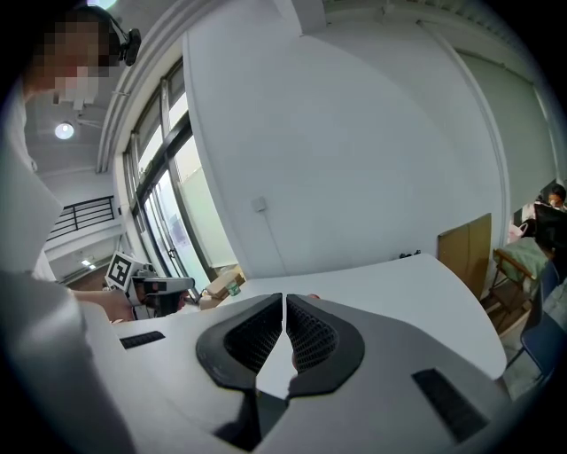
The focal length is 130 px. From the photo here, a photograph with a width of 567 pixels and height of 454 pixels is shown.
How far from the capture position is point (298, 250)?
817mm

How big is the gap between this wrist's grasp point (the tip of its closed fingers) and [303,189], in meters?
0.677

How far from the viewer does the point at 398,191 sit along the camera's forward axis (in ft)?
1.875

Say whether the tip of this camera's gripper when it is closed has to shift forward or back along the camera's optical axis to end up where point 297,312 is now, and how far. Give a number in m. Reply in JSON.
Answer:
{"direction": "back", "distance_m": 0.020}

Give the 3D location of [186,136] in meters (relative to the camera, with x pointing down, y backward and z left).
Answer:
(-1.049, -1.207, 1.157)

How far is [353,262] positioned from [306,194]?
48.1 centimetres

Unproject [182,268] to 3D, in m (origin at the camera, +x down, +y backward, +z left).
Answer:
(0.648, -1.706, 1.540)

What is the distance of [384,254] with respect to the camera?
25.98 inches

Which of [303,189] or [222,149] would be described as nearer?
[303,189]

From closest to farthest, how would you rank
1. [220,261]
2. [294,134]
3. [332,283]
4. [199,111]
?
[332,283], [294,134], [199,111], [220,261]

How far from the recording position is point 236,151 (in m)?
0.782

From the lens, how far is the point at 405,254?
60.8cm

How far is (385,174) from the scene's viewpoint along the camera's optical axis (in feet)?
1.880

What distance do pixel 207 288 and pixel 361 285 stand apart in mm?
968

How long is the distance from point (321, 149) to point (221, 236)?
1216 mm

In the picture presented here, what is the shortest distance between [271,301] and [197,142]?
4.011 ft

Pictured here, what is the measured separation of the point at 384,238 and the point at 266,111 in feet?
3.319

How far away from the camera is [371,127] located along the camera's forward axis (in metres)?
0.533

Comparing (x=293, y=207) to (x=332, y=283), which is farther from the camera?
(x=293, y=207)

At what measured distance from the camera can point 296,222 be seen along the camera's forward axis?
0.780m

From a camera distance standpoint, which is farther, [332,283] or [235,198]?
[235,198]

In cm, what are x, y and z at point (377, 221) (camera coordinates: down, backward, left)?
(-2.4, -64.0, -50.5)

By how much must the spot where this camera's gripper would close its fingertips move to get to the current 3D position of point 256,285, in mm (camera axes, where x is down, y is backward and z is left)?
(340, -715, 174)

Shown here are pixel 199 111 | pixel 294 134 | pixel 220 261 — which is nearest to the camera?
pixel 294 134

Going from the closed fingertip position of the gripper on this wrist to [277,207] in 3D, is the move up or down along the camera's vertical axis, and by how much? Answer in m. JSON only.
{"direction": "up", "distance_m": 0.164}

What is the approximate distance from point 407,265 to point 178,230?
7.412 ft

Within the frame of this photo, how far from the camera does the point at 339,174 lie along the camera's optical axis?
648 millimetres
